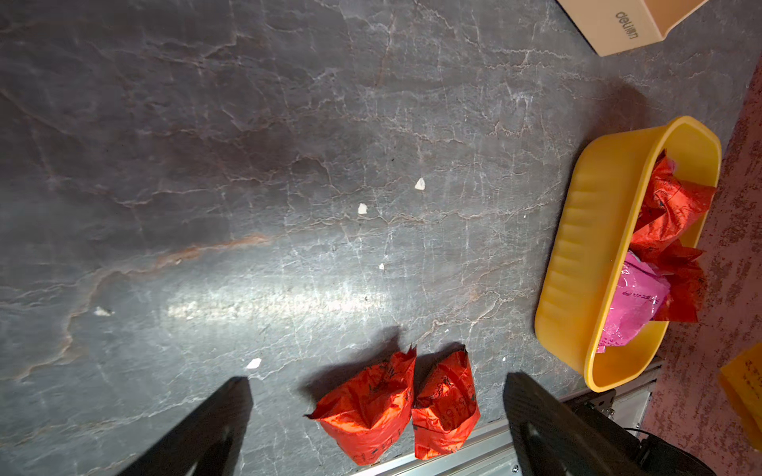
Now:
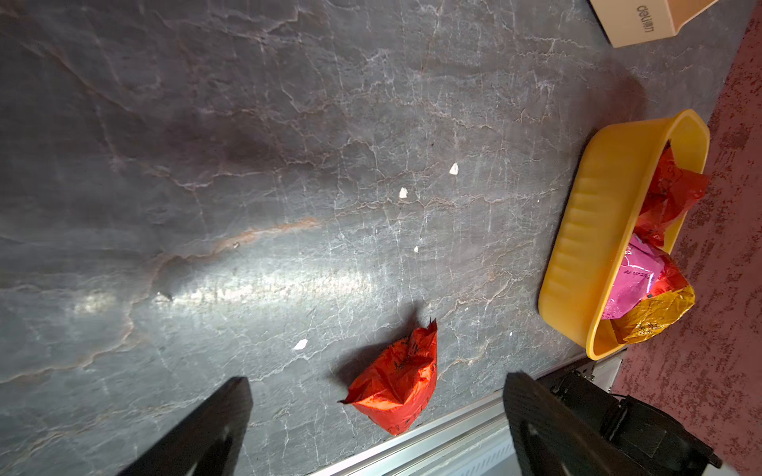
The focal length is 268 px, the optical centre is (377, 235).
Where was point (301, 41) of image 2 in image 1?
[241, 63]
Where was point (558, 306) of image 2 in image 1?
[554, 329]
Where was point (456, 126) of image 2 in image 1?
[419, 141]
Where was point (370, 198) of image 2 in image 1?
[325, 215]
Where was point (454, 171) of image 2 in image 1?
[420, 187]
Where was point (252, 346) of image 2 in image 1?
[200, 364]
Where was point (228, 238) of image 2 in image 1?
[169, 254]
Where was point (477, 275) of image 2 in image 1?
[457, 295]
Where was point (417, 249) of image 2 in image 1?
[382, 266]
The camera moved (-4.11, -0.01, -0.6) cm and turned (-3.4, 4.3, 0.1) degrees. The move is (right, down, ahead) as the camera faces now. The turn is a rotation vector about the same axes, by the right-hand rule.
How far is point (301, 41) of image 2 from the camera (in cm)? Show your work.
Match in image 1: (241, 63)
Lens distortion: small, but non-square pixels can throw off triangulation
Estimated depth ≈ 12.9 cm
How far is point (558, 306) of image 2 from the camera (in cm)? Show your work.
Match in image 1: (554, 329)
Lens distortion: small
With the camera's turn undone = (554, 329) rotated by (3.4, -4.3, -0.1) degrees = (524, 308)
Parallax in x = 524 − 558 = -34 px
Pixels from centre = 524 − 377 = 147 px
Depth = (focal length × move right − pixels from centre × move ahead) ÷ parallax = (268 × (-4.11) − 147 × (-0.6)) ÷ (-34) = (-1101.48 − (-88.2)) ÷ (-34) = -1013.28 ÷ (-34) = 29.8 cm
